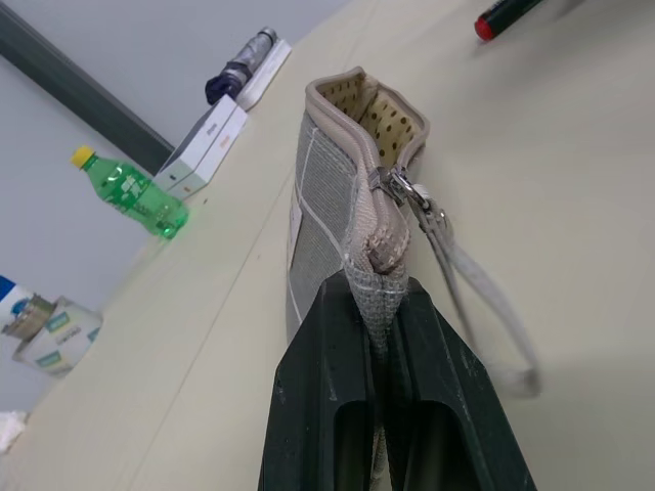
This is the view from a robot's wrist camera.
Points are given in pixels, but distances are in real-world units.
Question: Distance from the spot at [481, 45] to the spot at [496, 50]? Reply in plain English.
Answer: Roughly 0.9 in in a straight line.

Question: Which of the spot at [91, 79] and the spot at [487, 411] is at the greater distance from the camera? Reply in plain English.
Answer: The spot at [91, 79] sits farther back.

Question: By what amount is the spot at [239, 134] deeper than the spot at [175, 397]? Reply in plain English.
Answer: The spot at [239, 134] sits 13.4 in further back.

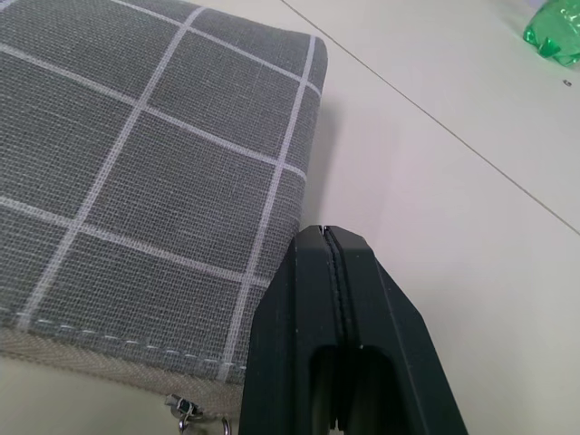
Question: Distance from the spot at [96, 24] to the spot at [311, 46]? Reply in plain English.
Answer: Roughly 3.1 in in a straight line.

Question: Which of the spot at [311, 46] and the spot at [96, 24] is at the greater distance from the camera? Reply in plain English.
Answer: The spot at [311, 46] sits farther back.

